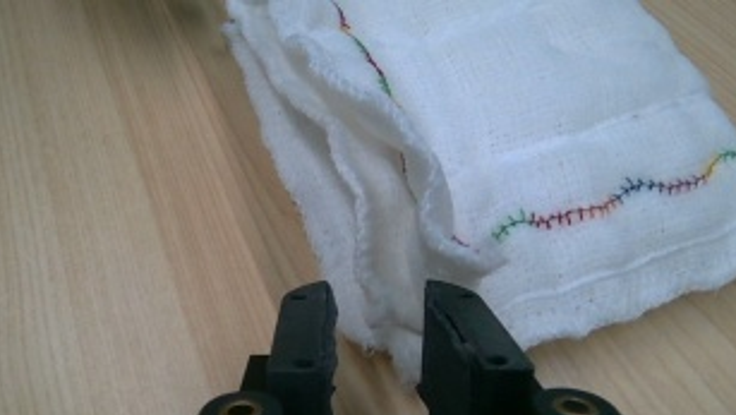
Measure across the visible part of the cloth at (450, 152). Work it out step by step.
True size ≈ 12.3 cm
Endpoints: (301, 206), (691, 67)
Size in pixels = √((691 - 301)² + (206 - 67)²) = 414 px
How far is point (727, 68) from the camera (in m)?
0.197
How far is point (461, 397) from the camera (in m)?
0.075
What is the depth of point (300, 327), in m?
0.084
